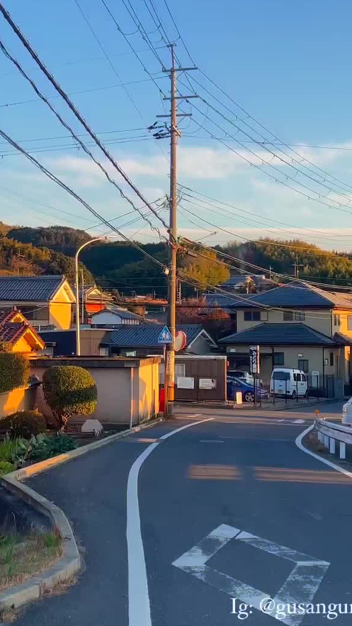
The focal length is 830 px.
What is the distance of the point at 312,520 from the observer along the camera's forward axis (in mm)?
10719

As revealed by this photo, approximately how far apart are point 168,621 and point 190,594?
765 millimetres

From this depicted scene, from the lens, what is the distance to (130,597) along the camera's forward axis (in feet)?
23.1

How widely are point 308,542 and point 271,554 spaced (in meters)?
0.83

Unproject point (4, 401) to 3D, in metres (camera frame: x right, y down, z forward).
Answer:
(-5.15, 2.65, 25.01)

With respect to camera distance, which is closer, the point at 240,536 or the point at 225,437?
the point at 240,536

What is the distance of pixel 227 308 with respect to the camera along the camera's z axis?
230ft

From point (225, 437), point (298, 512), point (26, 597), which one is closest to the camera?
point (26, 597)

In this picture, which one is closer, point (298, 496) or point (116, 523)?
point (116, 523)

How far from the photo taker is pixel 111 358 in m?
31.2

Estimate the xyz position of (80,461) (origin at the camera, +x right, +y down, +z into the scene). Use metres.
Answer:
(-2.14, 3.30, 18.89)

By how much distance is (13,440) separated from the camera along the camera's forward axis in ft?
74.6

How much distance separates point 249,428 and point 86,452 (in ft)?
32.3

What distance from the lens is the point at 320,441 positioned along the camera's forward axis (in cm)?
2440

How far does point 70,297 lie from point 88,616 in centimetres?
5562

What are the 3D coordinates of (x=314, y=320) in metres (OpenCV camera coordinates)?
(10.01, 0.52, 61.90)

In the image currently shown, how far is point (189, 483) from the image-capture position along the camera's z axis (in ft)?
47.3

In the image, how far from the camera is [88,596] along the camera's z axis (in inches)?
279

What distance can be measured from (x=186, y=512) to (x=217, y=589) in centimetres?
407

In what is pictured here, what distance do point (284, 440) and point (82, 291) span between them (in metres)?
46.0

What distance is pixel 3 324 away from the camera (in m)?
26.9

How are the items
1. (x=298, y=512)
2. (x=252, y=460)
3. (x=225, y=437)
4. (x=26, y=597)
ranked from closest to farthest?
(x=26, y=597) → (x=298, y=512) → (x=252, y=460) → (x=225, y=437)

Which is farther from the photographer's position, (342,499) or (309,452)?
(309,452)
